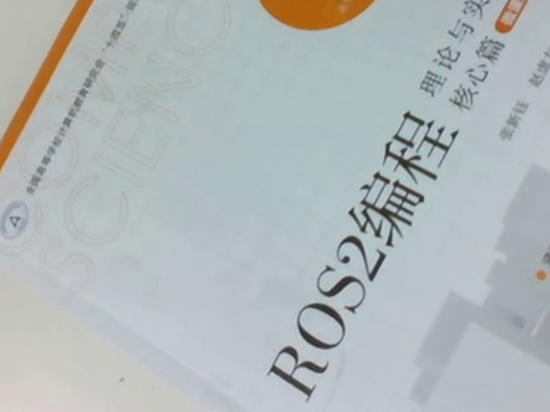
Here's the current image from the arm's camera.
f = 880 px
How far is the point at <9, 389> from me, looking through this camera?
From the viewpoint of this photo, the point at <9, 389> is 39.1cm away.
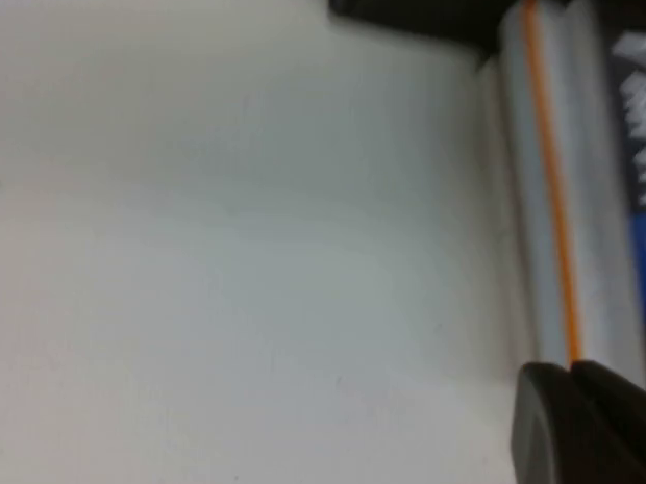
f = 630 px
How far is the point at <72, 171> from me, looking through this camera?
From the viewpoint of this photo, the point at <72, 171> is 24.6cm away.
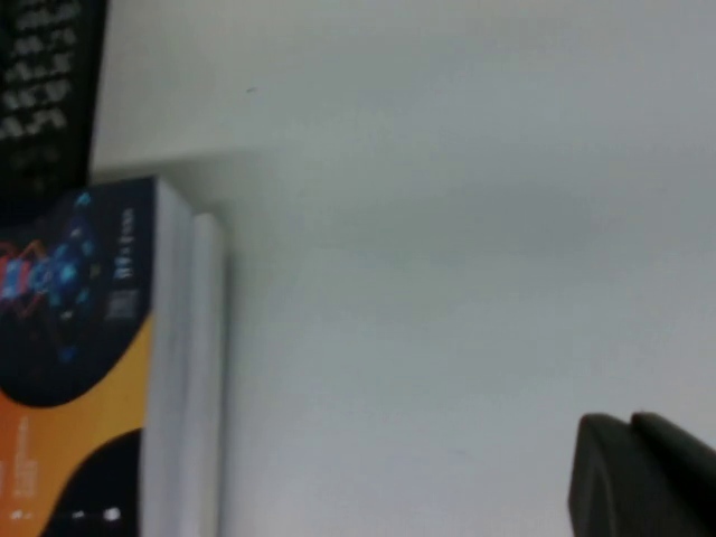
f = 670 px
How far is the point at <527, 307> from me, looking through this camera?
From the viewpoint of this photo, the point at <527, 307> is 30.5cm away.
